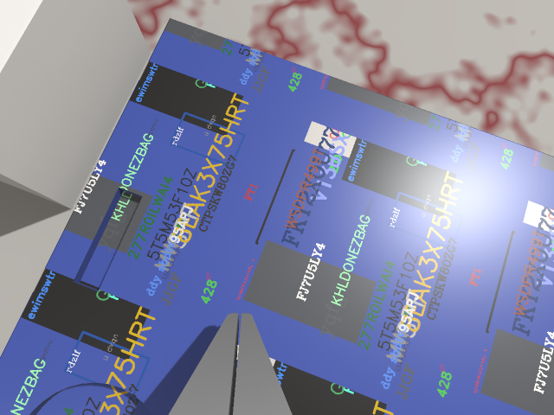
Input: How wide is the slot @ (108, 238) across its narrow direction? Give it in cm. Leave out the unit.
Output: 0.9
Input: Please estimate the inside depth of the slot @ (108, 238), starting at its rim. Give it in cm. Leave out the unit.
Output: 0.5
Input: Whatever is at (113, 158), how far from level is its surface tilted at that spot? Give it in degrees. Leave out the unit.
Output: 0
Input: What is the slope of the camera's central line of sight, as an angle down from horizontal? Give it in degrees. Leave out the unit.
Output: 77
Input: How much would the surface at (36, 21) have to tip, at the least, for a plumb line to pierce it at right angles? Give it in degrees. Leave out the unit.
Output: 89
